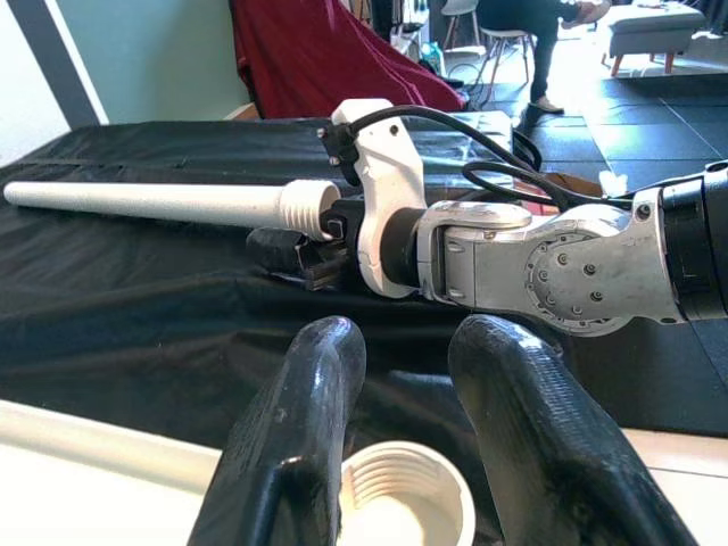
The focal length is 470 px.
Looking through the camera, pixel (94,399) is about 26 centimetres away.
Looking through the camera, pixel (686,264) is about 18 centimetres away.
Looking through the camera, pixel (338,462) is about 7 centimetres away.
